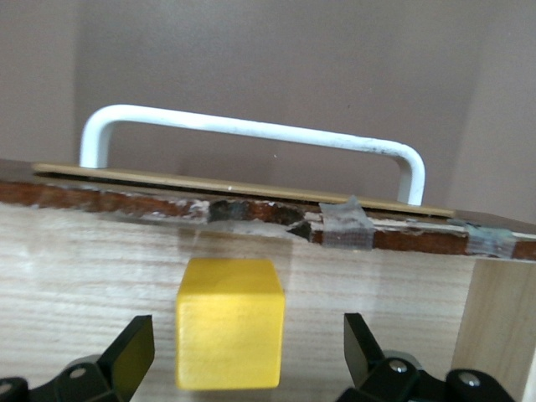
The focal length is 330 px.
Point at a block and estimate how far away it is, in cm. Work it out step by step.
Pixel: (229, 333)
Edges: (175, 324), (283, 324)
Apparent size = 283 − 175 = 108 px
Physical size ≈ 4.6 cm
Depth = focal length × physical size ÷ apparent size = 330 × 4.6 ÷ 108 = 14.1 cm
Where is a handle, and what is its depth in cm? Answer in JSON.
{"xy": [251, 130], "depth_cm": 14.9}
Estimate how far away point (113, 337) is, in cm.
19.1
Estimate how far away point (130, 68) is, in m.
0.267
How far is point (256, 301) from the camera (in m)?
0.138
